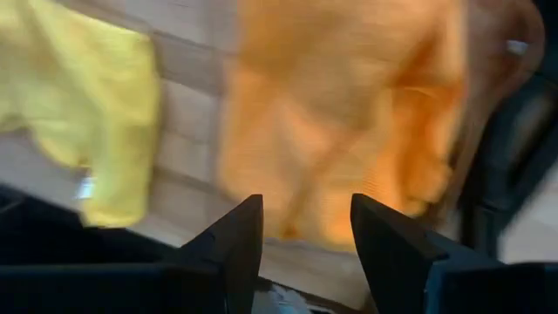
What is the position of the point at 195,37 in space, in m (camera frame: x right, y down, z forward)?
(-0.078, -0.108, 0.248)

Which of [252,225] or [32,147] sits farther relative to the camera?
[32,147]

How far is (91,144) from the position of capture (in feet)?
0.815

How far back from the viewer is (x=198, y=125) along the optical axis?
10.84 inches

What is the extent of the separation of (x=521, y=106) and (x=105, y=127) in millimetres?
349

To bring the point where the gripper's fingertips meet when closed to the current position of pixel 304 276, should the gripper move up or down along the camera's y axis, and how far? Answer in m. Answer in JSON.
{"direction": "down", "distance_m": 0.118}

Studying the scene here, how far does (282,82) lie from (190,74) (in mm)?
92

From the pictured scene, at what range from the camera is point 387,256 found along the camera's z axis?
0.077 metres

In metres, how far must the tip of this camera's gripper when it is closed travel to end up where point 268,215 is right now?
0.152

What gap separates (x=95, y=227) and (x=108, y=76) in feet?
0.615

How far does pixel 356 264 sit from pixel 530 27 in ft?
0.884

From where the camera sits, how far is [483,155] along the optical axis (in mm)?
255

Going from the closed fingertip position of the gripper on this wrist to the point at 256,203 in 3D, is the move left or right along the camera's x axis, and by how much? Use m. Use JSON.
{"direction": "left", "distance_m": 0.020}

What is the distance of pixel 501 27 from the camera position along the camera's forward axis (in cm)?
22.9

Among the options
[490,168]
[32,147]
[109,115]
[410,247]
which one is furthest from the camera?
[32,147]

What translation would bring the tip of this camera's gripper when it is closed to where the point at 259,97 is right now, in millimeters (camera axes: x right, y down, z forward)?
(-31, -70, 126)

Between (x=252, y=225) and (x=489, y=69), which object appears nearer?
(x=252, y=225)

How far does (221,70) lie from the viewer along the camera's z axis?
25.6 centimetres

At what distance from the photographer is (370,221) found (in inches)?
3.42

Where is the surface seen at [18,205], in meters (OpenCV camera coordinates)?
(-0.292, 0.051, 0.308)

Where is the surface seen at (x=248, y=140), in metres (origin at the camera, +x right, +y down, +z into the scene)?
(-0.031, -0.016, 0.246)

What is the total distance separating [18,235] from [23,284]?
38.3 cm

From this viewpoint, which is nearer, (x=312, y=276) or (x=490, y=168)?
(x=490, y=168)

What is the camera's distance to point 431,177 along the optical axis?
0.243 metres

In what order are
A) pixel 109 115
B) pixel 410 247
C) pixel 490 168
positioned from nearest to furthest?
pixel 410 247
pixel 109 115
pixel 490 168

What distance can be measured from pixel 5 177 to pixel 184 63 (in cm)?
25.0

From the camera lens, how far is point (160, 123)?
27.8 centimetres
